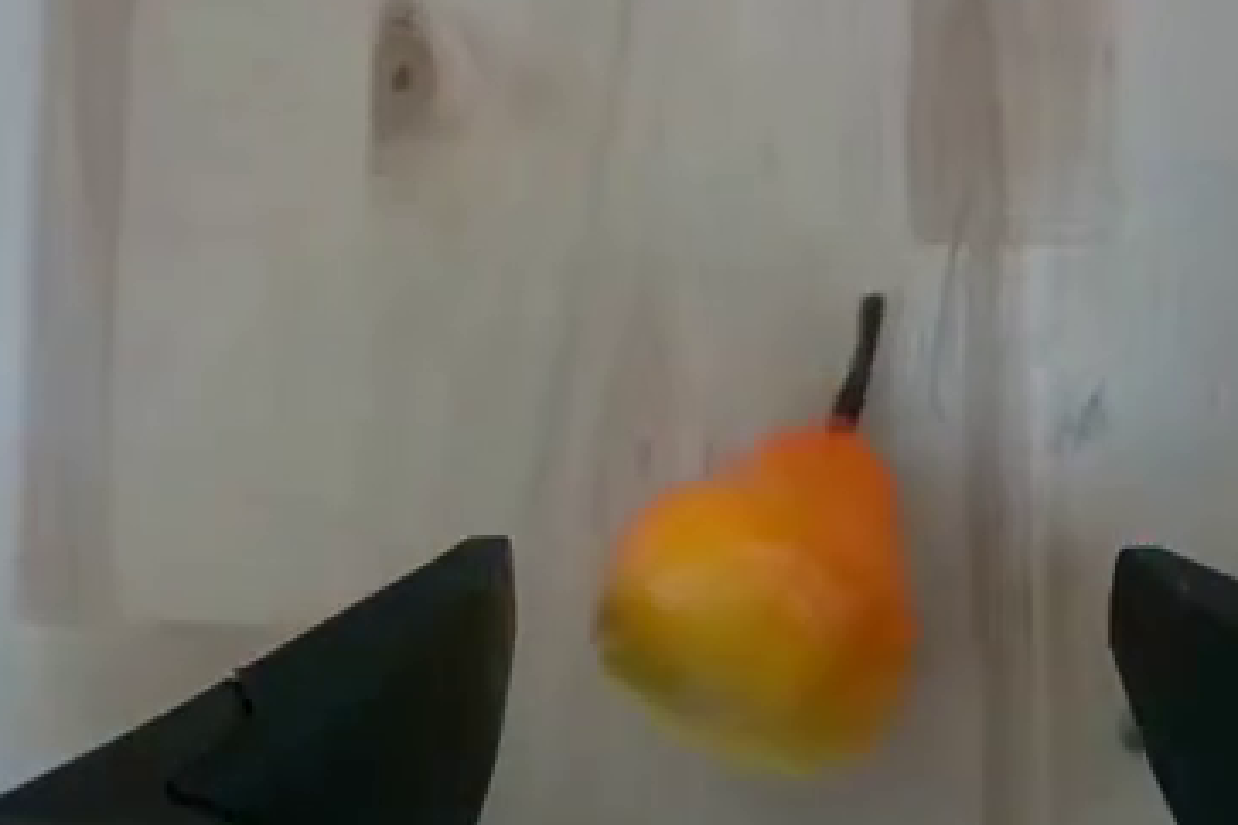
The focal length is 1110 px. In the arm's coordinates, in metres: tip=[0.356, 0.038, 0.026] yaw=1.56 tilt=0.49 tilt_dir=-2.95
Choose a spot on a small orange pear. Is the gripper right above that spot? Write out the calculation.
Small orange pear: at (765, 601)
Spot straight below the gripper: (817, 587)
Gap right in the image ≈ -0.005 m
Gap up in the image ≈ 0.000 m
Image right, in the arm's axes = (cos(yaw), sin(yaw)) = (cos(1.56), sin(1.56)) = (0.011, 1.000)
Image up, in the arm's axes = (-sin(yaw), cos(yaw)) = (-1.000, 0.011)
Move = gap right × image right + gap up × image up = -0.005 × (0.011, 1.000) + 0.000 × (-1.000, 0.011) = (0.000, -0.005) m
Target = tip + move = (0.356, 0.038) + (0.000, -0.005) = (0.356, 0.033) m
Distance to move = √(0.000² + (-0.005)²) = 0.005 m
Lined up (within 0.02 m)? 0.005 < 0.02, so yes
